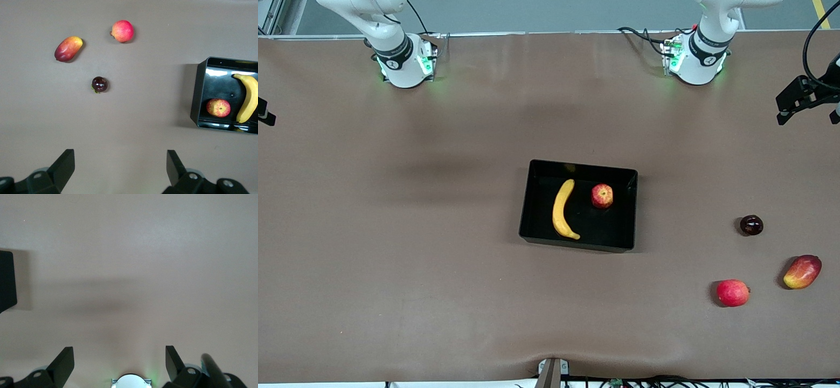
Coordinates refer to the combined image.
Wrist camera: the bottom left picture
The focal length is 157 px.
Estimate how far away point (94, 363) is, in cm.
72.5
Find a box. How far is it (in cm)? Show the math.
Location: (6, 280)
Opposite edges: (8, 251), (8, 308)
Span in pixels = 308 - 251 = 57 px
True span ≈ 22.3 cm
Distance from the camera = focal length · true span / span in pixels = 157 · 22.3 / 57 = 61.4 cm
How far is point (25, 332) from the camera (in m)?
0.71
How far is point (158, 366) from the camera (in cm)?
71.1
